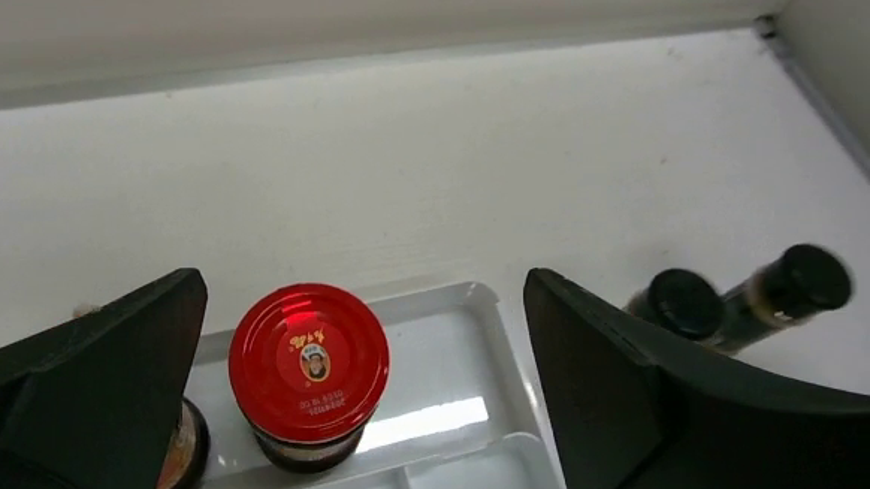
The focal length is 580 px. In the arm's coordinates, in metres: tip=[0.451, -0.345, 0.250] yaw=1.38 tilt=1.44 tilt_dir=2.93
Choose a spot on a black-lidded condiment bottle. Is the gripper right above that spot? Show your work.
Black-lidded condiment bottle: at (807, 283)
Spot straight below the gripper: (334, 389)
Offset right in the picture ≈ 0.264 m
Offset up in the picture ≈ 0.074 m
Picture right, in the arm's axes = (cos(yaw), sin(yaw)) = (cos(1.38), sin(1.38)) = (0.190, 0.982)
Picture up, in the arm's axes = (-sin(yaw), cos(yaw)) = (-0.982, 0.190)
Move = offset right × picture right + offset up × picture up = 0.264 × (0.190, 0.982) + 0.074 × (-0.982, 0.190) = (-0.023, 0.273) m
Target = tip + move = (0.451, -0.345) + (-0.023, 0.273) = (0.428, -0.072) m
Length of the move = √((-0.023)² + 0.273²) = 0.274 m
Lined up (within 0.02 m)? 0.274 ≥ 0.02, so no
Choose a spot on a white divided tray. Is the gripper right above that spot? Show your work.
White divided tray: at (446, 485)
Spot straight below the gripper: (334, 389)
Offset right in the picture ≈ 0.076 m
Offset up in the picture ≈ -0.017 m
Picture right, in the arm's axes = (cos(yaw), sin(yaw)) = (cos(1.38), sin(1.38)) = (0.190, 0.982)
Picture up, in the arm's axes = (-sin(yaw), cos(yaw)) = (-0.982, 0.190)
Move = offset right × picture right + offset up × picture up = 0.076 × (0.190, 0.982) + (-0.017) × (-0.982, 0.190) = (0.031, 0.071) m
Target = tip + move = (0.451, -0.345) + (0.031, 0.071) = (0.482, -0.274) m
Length of the move = √(0.031² + 0.071²) = 0.077 m
Lined up (within 0.02 m)? 0.077 ≥ 0.02, so no
